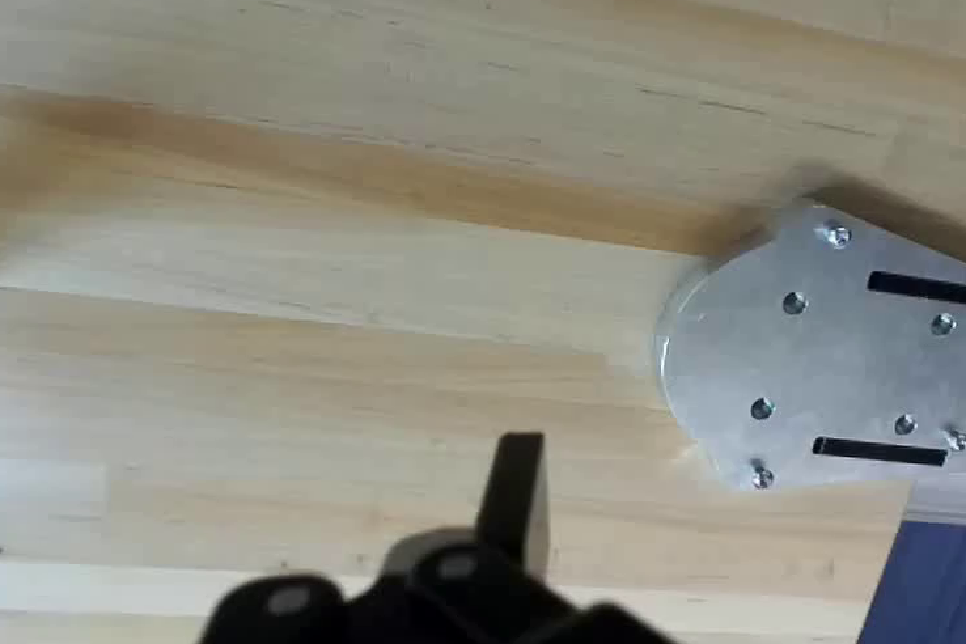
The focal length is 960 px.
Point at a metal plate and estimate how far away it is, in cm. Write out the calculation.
Location: (843, 340)
Edge pixels: (819, 482), (909, 241)
Size in the image = sqrt((909 - 819)^2 + (482 - 241)^2) = 257 px
Real size ≈ 16.5 cm
Depth = focal length * real size / size in the image = 960 * 16.5 / 257 = 61.6 cm
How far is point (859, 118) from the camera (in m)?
0.544
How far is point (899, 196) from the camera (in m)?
0.571
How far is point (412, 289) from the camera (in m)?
0.531
